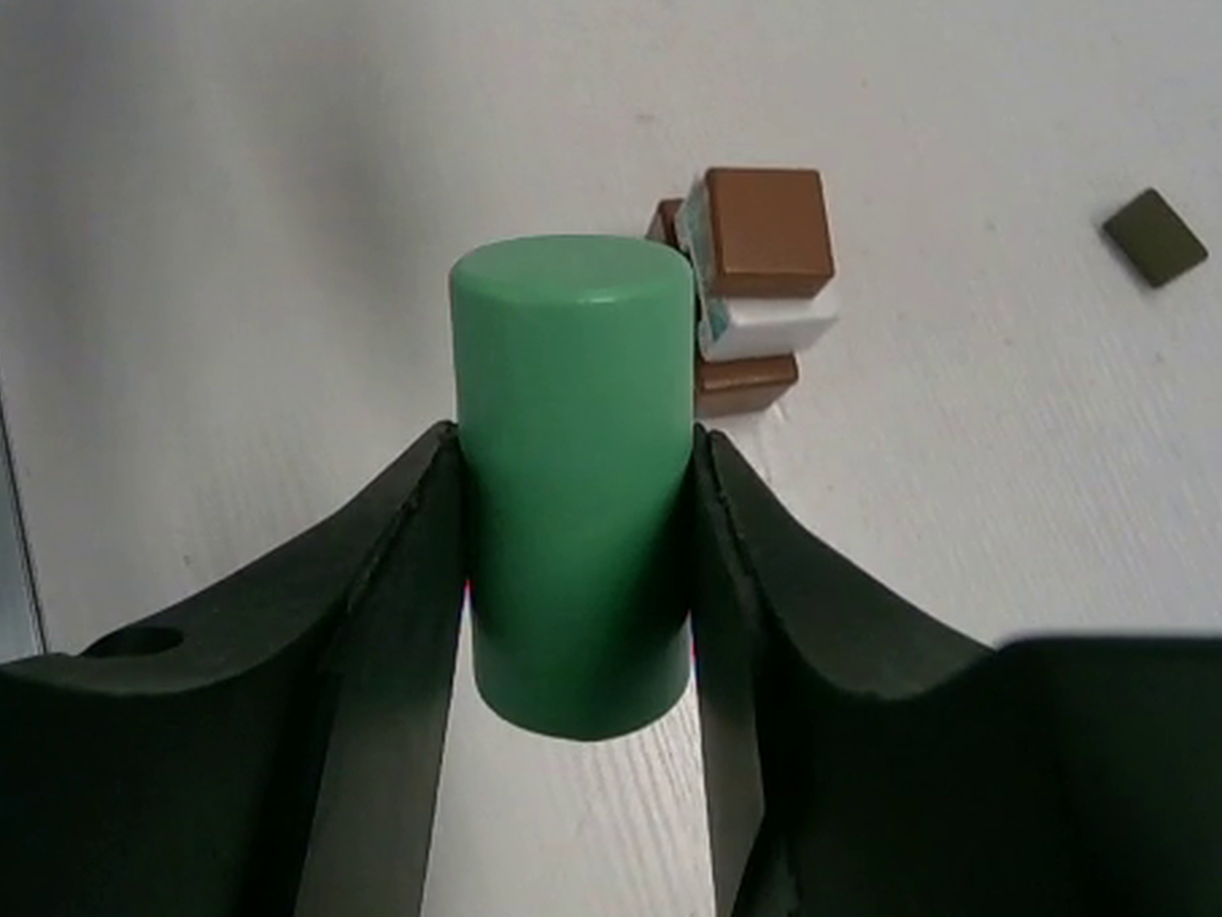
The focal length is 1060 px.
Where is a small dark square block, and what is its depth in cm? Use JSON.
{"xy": [1155, 241], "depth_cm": 35.1}
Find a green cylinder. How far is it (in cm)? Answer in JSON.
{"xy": [567, 322], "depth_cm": 11.5}
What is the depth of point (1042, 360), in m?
0.343
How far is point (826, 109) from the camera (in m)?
0.364
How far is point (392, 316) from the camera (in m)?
0.311
